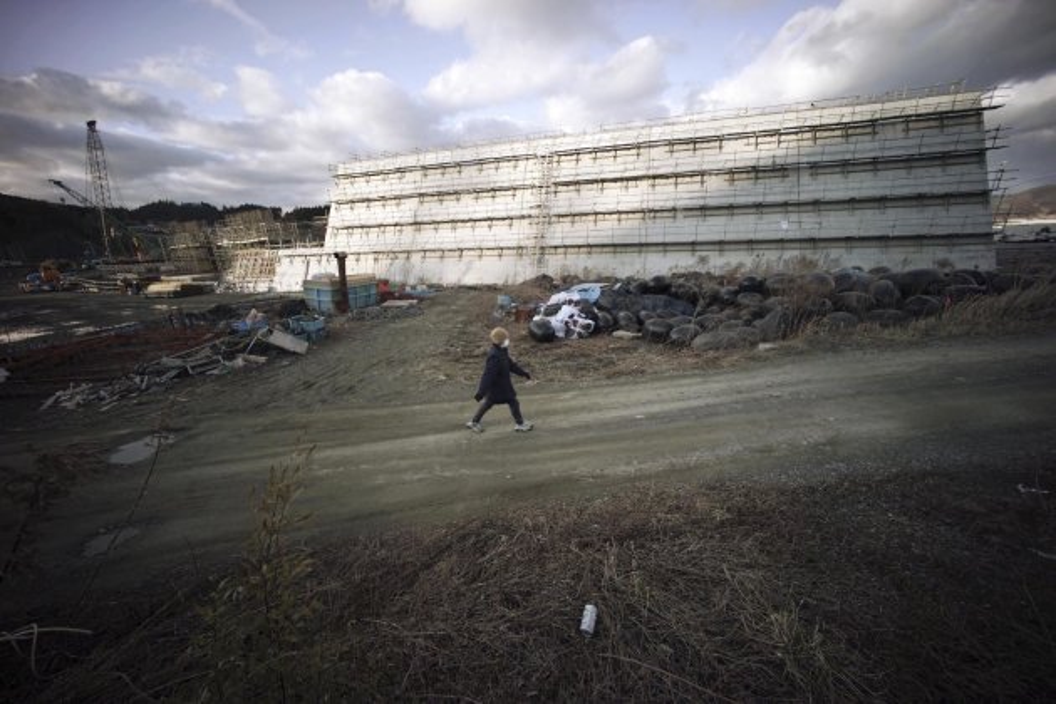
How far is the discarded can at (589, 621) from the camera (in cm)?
317.9
